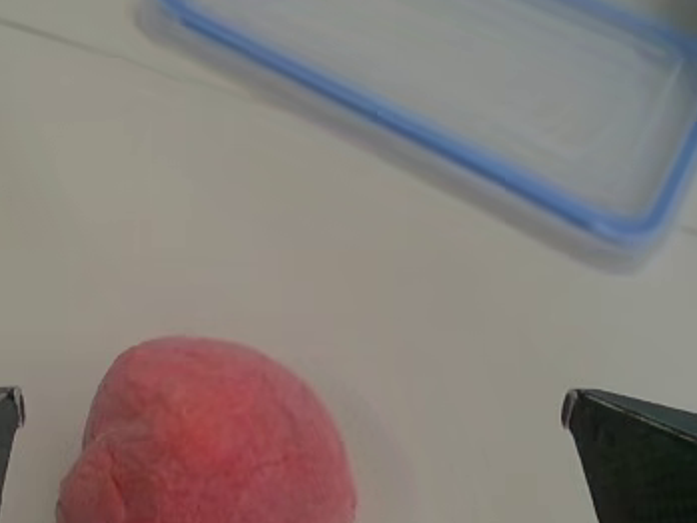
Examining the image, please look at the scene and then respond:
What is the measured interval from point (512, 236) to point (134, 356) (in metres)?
0.158

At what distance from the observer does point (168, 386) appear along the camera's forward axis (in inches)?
5.77

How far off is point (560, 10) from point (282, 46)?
141mm

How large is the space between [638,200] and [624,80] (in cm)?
7.6

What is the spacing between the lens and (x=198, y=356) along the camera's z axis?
154 millimetres

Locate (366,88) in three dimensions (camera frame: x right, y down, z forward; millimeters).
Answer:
(6, -65, 314)

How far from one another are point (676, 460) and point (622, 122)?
0.892 ft

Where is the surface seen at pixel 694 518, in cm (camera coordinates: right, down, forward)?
(3.2, 2.4, 7.7)

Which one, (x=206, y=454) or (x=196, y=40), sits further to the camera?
(x=196, y=40)

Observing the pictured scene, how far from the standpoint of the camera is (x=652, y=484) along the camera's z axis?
85mm

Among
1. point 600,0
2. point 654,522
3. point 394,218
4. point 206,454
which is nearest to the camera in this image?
point 654,522

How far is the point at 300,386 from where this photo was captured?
16.2 cm

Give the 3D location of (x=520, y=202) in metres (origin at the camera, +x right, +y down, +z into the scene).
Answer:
(0.059, -0.020, 0.290)

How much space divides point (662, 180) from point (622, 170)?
0.048 ft

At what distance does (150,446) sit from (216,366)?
22 millimetres

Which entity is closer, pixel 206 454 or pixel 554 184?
pixel 206 454

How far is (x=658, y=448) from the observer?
0.276ft

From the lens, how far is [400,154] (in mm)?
293

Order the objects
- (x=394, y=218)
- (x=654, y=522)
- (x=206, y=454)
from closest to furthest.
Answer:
(x=654, y=522)
(x=206, y=454)
(x=394, y=218)

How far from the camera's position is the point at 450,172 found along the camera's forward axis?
29.2cm

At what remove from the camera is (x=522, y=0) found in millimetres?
387

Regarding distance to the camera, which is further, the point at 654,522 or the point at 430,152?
the point at 430,152

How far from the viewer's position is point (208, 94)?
0.292 metres
